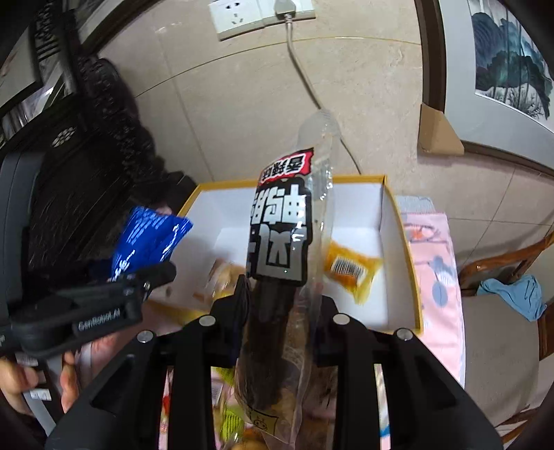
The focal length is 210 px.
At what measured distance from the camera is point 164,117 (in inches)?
15.84

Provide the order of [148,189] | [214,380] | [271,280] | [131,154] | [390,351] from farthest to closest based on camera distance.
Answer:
[148,189] → [131,154] → [214,380] → [271,280] → [390,351]

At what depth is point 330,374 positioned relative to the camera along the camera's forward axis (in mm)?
209

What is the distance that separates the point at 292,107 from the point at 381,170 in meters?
0.22

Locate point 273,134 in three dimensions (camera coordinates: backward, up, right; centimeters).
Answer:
(-39.7, 18.4, -0.4)

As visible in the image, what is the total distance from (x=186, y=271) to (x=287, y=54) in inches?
16.00

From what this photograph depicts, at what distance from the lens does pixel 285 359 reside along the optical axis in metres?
0.08

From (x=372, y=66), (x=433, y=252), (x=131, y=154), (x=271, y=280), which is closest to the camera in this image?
(x=271, y=280)

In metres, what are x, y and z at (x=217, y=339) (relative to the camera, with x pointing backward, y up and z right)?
(-0.074, -0.044, -0.022)

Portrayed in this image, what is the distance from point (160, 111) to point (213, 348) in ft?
1.68

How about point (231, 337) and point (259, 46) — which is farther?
point (259, 46)

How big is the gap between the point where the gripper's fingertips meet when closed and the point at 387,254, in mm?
234

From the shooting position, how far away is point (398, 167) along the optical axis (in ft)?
1.24

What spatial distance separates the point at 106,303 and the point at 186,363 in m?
0.06

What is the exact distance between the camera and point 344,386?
4.7 cm

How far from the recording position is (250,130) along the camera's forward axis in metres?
0.40

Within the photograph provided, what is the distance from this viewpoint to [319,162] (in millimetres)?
98

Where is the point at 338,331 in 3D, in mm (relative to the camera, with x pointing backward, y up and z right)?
(-75, -42, 25)

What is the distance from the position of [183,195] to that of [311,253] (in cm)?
44.1

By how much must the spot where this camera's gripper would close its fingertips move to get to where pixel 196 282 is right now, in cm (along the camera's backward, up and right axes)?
(-22.8, -6.4, -14.2)

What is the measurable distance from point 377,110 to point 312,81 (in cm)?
12.6

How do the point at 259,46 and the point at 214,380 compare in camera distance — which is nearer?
the point at 214,380

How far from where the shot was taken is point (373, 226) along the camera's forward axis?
359 millimetres

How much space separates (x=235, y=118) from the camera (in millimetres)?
384

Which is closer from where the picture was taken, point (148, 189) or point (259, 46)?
point (259, 46)

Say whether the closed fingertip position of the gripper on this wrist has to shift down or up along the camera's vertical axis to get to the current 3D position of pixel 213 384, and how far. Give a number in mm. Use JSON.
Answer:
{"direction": "down", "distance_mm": 172}

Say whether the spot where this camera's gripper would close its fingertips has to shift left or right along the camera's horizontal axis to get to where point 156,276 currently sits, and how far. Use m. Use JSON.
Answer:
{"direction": "left", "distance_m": 0.089}
